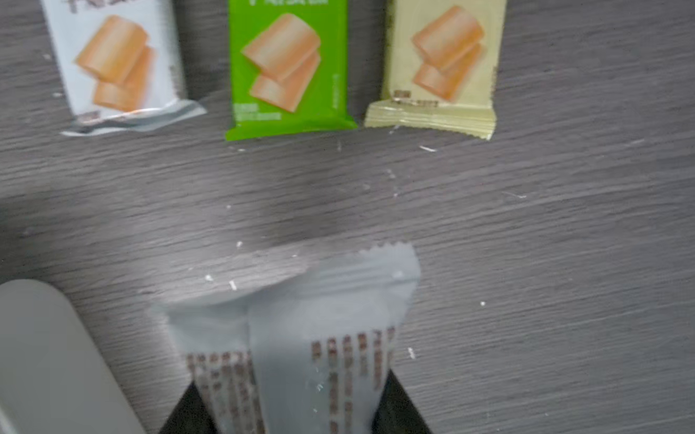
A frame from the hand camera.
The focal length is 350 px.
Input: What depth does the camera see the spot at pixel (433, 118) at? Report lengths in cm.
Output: Approx. 14.9 cm.
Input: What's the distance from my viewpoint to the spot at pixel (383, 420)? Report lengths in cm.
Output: Approx. 7.6 cm.
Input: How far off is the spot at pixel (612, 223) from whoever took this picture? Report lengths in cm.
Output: Approx. 18.9 cm.
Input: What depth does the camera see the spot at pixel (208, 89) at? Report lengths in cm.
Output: Approx. 14.1 cm.
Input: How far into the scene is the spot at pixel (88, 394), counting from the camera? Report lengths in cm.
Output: Approx. 15.3 cm.
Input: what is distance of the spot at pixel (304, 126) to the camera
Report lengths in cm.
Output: Approx. 14.0 cm.
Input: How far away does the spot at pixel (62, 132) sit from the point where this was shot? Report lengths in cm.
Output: Approx. 13.6 cm.
